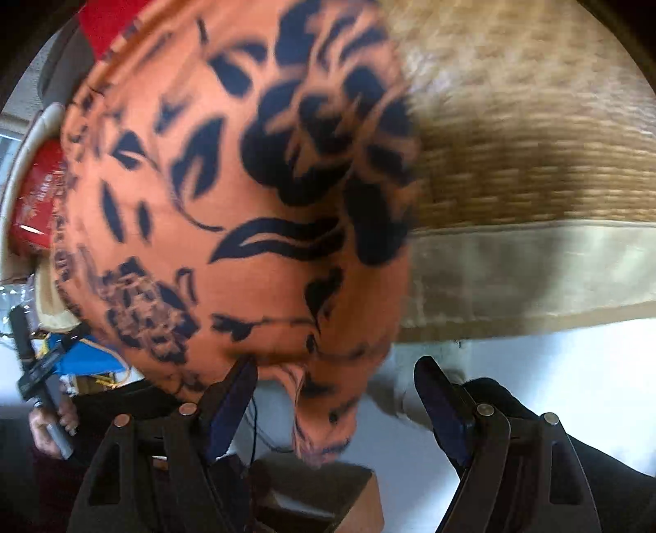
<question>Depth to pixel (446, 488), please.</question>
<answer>It's 267 mm away.</answer>
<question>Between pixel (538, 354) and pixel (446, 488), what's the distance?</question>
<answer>That's roughly 241 mm.</answer>
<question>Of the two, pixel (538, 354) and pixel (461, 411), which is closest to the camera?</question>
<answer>Pixel (461, 411) is closer.</answer>
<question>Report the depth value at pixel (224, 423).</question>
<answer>It's roughly 72 mm from the lens.</answer>
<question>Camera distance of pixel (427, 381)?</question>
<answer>Looks like 89 mm.</answer>
